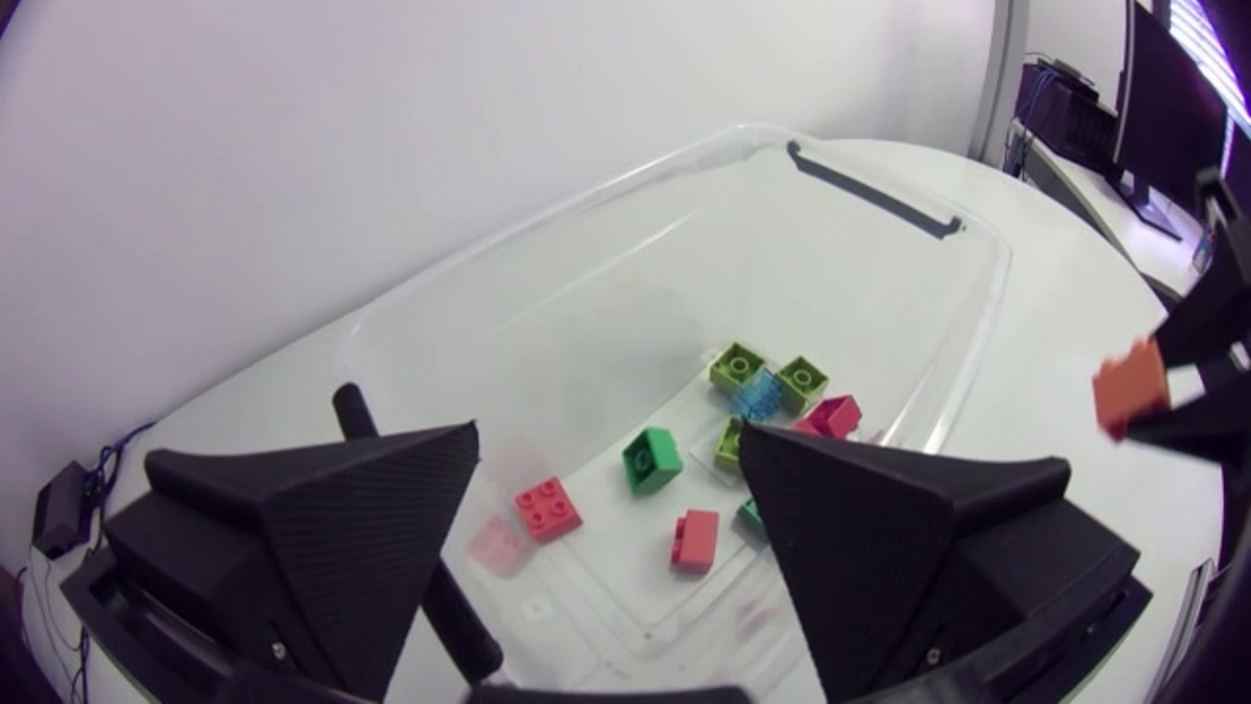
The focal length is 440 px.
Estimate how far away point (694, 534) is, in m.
0.22
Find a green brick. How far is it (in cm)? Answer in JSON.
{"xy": [655, 460], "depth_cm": 26.5}
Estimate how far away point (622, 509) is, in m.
0.27
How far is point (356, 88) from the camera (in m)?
0.32
